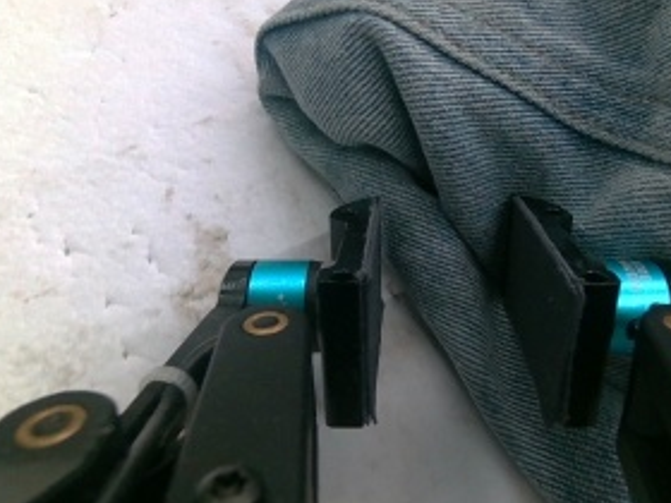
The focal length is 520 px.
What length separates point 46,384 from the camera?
100mm

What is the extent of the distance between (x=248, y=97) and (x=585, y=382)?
105 millimetres

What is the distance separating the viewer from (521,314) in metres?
0.085

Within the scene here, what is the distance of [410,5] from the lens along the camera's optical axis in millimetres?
84

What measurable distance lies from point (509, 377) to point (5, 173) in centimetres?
11.3

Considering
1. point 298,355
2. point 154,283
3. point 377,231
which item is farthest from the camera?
point 154,283

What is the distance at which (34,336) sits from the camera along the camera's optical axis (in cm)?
10.4

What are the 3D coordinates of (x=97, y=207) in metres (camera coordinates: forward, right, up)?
(0.118, -0.050, 0.010)

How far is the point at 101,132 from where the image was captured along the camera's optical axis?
12.7cm

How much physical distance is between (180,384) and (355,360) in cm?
2.3

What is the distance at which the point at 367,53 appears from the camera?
0.325ft

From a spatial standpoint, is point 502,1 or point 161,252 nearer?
point 502,1

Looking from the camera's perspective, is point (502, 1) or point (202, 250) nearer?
point (502, 1)

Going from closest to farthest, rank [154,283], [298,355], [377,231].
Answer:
[298,355], [377,231], [154,283]

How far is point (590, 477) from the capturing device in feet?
0.265

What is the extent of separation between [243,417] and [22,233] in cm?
8.1

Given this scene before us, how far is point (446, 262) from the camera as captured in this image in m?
0.092

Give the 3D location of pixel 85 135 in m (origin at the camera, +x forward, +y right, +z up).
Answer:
(0.126, -0.057, 0.027)

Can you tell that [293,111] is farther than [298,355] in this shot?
Yes

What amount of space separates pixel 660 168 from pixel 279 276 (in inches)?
2.37

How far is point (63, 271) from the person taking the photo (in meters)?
0.110

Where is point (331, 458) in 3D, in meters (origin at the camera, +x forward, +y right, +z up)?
(0.097, 0.000, -0.038)
